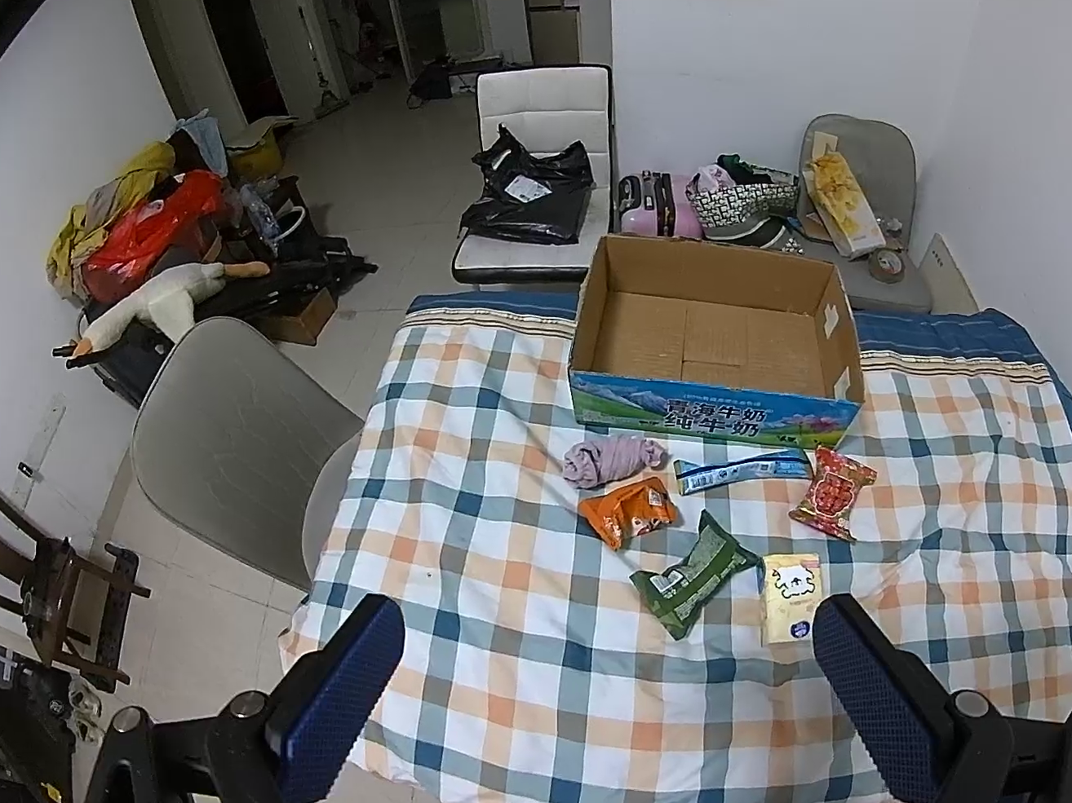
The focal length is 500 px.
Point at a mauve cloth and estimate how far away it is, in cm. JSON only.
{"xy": [603, 461], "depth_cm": 56.3}
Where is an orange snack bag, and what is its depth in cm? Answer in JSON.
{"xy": [635, 509], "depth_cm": 53.6}
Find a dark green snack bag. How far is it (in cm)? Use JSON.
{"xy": [675, 593], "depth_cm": 47.7}
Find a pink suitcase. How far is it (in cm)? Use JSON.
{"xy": [653, 200], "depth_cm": 127.2}
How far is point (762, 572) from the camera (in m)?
0.510
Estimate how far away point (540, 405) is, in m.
0.638
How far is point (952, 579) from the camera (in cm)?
50.3
